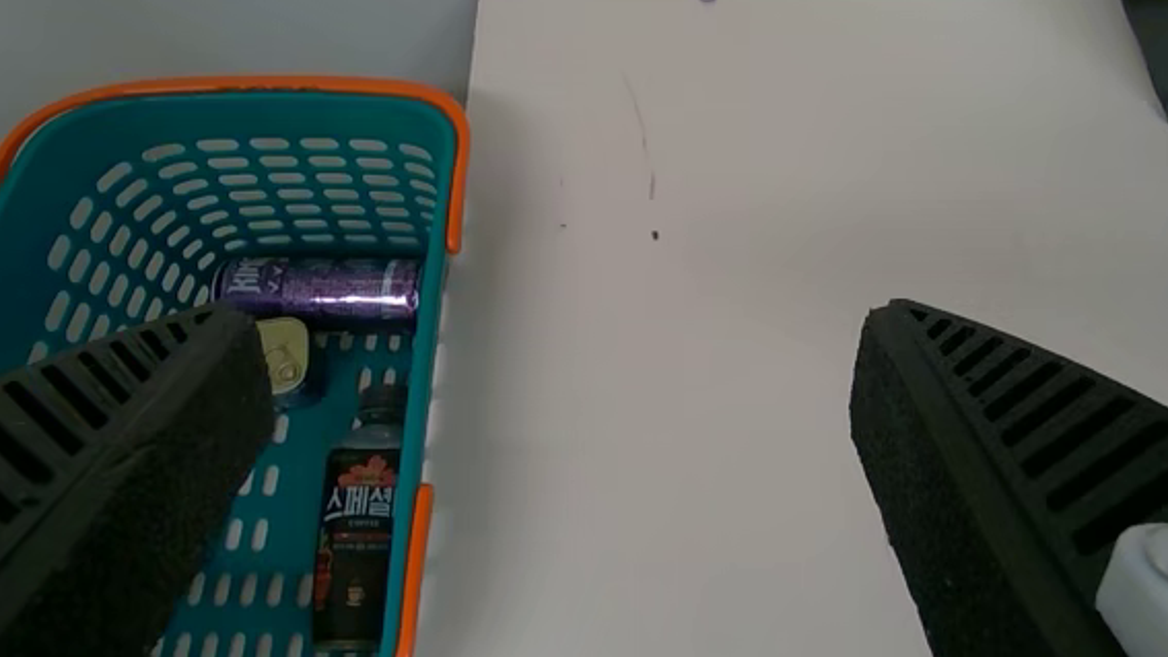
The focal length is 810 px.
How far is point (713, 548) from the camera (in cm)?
42.1
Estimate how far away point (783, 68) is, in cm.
57.1
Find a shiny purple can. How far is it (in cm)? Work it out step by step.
Position in the image: (322, 291)
Edge pixels: (317, 260), (317, 326)
Span in the image = 326 - 260 = 66 px
Actual span ≈ 4.8 cm
Distance = focal length · actual span / span in the image = 810 · 4.8 / 66 = 58.9 cm
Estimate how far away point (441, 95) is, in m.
0.490
